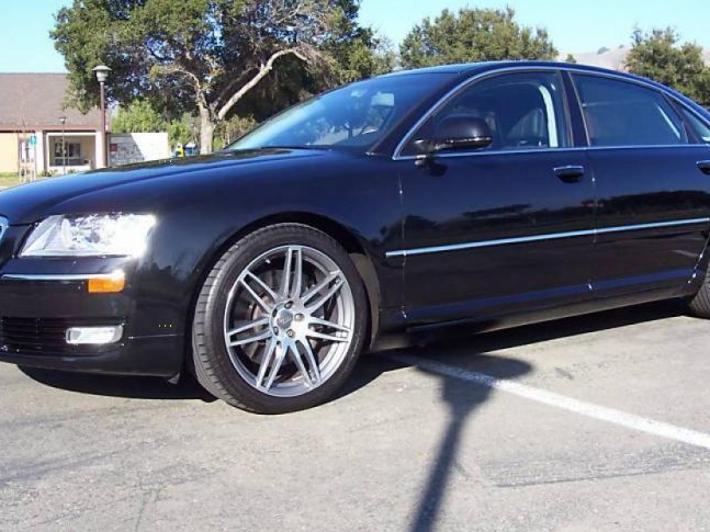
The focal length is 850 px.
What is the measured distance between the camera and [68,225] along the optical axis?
3510 mm

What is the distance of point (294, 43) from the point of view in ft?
112

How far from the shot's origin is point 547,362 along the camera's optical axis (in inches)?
181

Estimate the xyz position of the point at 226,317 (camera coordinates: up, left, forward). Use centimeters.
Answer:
(-22, 54, 358)

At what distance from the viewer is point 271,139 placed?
482 centimetres

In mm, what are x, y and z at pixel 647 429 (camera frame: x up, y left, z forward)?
(-688, -1232, 3526)

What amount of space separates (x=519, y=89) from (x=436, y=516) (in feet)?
9.06

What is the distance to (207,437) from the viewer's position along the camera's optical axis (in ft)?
11.4

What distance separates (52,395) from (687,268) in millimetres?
3749

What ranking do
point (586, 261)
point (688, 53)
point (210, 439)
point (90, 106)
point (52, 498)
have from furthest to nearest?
1. point (688, 53)
2. point (90, 106)
3. point (586, 261)
4. point (210, 439)
5. point (52, 498)

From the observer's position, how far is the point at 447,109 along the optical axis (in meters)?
4.37

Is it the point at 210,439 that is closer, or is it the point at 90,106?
the point at 210,439

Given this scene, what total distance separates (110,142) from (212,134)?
8296 mm

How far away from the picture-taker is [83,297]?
11.2 feet

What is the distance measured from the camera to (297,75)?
1469 inches

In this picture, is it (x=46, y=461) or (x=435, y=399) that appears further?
(x=435, y=399)

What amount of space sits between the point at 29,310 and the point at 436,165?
6.43 ft

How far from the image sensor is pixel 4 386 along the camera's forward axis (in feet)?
14.0

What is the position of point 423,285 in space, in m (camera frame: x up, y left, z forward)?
(-0.09, -0.33, 4.05)

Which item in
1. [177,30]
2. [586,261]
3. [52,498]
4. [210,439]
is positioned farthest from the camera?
[177,30]

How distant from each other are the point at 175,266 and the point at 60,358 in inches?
23.9

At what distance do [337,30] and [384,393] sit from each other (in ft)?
102

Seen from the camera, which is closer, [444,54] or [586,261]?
[586,261]
